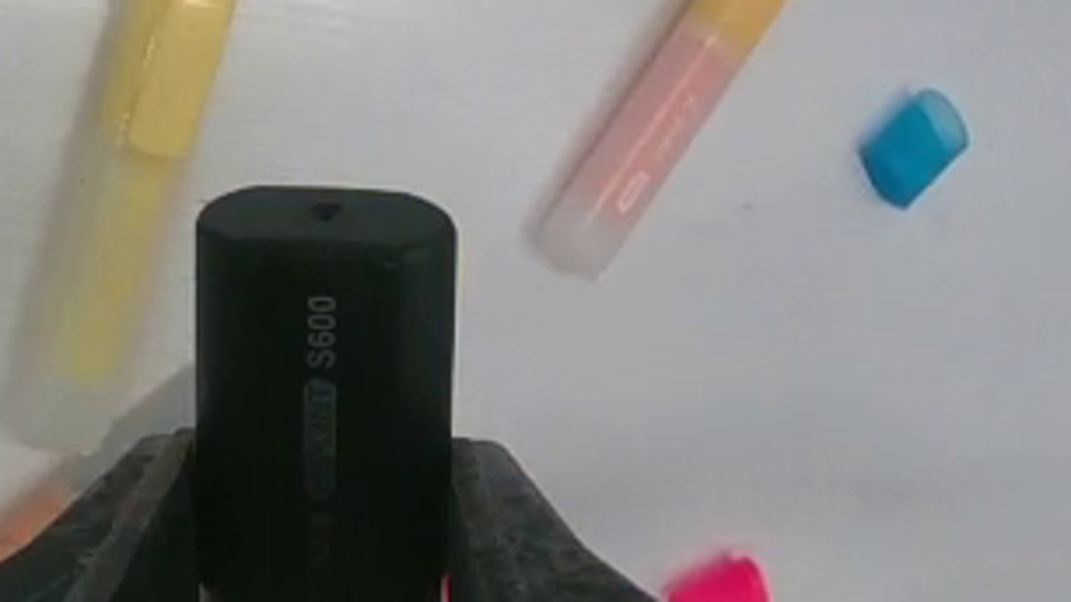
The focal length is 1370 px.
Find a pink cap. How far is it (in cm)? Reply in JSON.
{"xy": [722, 593], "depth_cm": 44.2}
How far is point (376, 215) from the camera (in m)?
0.132
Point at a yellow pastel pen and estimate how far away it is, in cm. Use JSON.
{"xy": [176, 1], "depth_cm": 30.5}
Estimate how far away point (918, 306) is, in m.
0.472
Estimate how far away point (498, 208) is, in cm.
37.7
